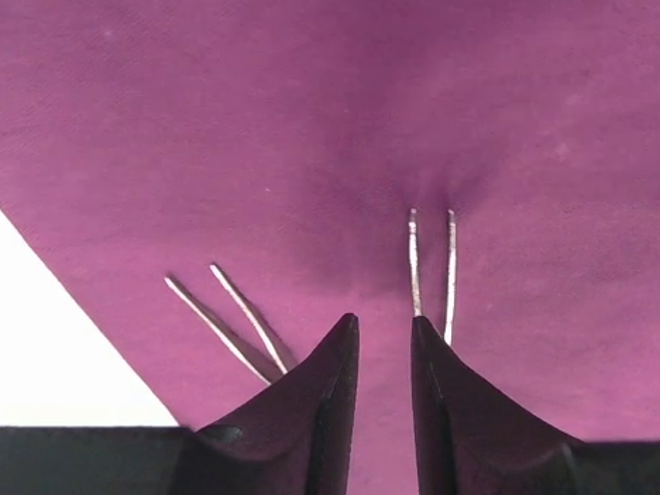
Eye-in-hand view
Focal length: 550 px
The depth of point (59, 327) exceeds that of point (502, 140) by 72 millimetres.
In this photo, of point (90, 373) and point (121, 285), the more distant one is point (90, 373).
Measured from the camera, point (389, 66) is 105 millimetres away.
In the comparison between point (405, 450) and point (167, 182), the closer to the camera is point (167, 182).
distance from point (167, 182) to point (389, 66) is roughly 60 millimetres
